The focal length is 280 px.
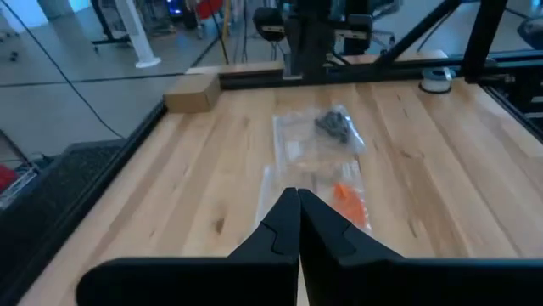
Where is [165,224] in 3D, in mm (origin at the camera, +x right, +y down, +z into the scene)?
(-158, 100, 398)

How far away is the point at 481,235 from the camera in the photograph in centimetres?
33.0

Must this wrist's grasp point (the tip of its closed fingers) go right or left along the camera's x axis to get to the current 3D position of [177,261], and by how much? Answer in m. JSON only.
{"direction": "left", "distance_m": 0.022}

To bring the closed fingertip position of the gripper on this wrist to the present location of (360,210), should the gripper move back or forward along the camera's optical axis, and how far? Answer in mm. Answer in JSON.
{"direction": "forward", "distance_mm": 270}

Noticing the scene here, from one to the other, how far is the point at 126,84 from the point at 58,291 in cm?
295.8

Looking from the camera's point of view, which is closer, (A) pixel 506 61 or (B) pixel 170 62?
(A) pixel 506 61

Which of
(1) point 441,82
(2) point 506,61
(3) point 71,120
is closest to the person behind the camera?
(1) point 441,82

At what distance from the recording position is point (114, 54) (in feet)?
12.251

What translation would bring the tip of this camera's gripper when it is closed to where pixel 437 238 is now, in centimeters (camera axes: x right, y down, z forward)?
(19.0, 8.2, 22.4)

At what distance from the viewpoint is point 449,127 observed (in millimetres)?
500

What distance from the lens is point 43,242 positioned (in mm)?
376

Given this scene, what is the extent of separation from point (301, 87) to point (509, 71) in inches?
18.57

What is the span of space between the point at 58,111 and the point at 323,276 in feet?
10.520

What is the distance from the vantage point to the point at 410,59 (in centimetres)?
69.7

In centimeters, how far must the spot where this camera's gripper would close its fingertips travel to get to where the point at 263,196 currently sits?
31.0

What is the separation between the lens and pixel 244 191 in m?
0.429

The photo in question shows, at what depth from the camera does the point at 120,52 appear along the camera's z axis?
12.504 ft

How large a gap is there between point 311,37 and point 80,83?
138.12 inches

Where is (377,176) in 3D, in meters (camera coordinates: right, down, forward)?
(0.161, 0.032, 0.425)

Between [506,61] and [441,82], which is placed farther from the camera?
[506,61]

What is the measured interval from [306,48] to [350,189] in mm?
223

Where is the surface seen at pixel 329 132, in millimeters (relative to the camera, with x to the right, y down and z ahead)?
(106, -44, 523)

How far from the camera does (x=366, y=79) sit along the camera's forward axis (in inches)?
26.36

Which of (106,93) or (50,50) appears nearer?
(106,93)

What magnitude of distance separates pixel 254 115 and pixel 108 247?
0.368 meters

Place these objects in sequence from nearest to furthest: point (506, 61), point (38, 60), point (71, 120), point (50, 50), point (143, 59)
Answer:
point (506, 61) < point (71, 120) < point (143, 59) < point (38, 60) < point (50, 50)

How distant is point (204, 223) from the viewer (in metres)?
0.392
